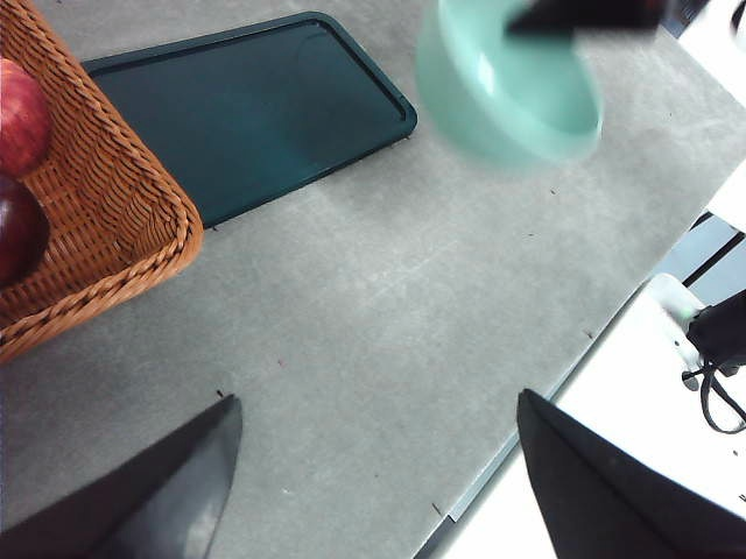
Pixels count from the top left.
Query: Describe the move, relative to the hand, that would put the fingertips at the dark tray located at (245, 112). (in cm) Format: JSON Positive means left and up and forward.
Result: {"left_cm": 11.5, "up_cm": 4.7, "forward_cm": 36.0}
